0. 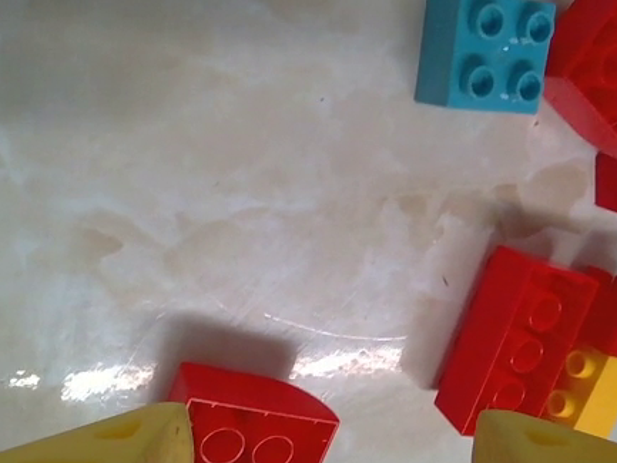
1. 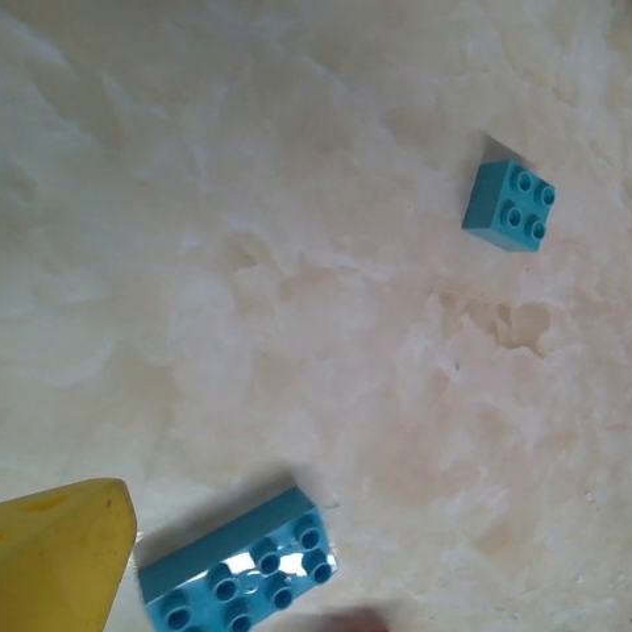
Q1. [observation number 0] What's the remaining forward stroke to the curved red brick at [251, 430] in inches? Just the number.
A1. 2.0

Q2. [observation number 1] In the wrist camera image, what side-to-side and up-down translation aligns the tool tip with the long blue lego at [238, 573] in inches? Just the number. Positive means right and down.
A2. [-2.1, +3.4]

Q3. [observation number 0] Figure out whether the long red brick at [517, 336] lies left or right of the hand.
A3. right

